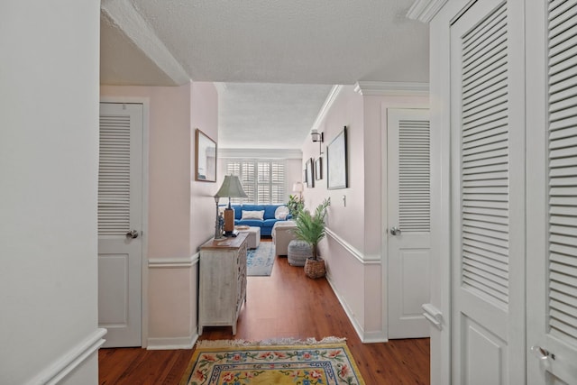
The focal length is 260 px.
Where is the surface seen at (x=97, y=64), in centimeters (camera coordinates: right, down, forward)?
(-71, -48, 97)

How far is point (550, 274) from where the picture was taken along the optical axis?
719mm

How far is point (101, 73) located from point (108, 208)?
3.53ft

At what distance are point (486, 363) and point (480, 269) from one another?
338 millimetres

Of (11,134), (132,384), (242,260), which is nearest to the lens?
(11,134)

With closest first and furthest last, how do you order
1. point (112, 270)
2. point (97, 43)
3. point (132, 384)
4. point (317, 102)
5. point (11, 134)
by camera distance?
point (11, 134) → point (97, 43) → point (132, 384) → point (112, 270) → point (317, 102)

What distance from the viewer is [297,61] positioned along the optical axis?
74.5 inches

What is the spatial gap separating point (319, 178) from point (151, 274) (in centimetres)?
314

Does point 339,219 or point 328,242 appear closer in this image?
point 339,219

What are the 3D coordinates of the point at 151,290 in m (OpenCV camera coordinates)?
(-1.17, 0.84, 2.24)

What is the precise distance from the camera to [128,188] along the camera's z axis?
2.23 metres

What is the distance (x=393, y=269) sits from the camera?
236 centimetres

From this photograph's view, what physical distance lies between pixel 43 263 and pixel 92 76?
649 millimetres

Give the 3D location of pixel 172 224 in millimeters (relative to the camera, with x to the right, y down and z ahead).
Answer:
(-997, 279, 2254)

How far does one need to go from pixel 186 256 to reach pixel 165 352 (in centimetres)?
79

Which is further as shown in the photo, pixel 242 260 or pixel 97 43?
pixel 242 260

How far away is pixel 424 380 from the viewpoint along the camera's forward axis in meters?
1.86

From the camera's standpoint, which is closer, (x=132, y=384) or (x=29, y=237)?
(x=29, y=237)

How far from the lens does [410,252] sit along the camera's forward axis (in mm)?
2377

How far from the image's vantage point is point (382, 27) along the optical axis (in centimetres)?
150

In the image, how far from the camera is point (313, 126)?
5.00 meters

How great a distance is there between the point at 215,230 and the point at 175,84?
1458mm

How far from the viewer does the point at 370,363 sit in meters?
2.02
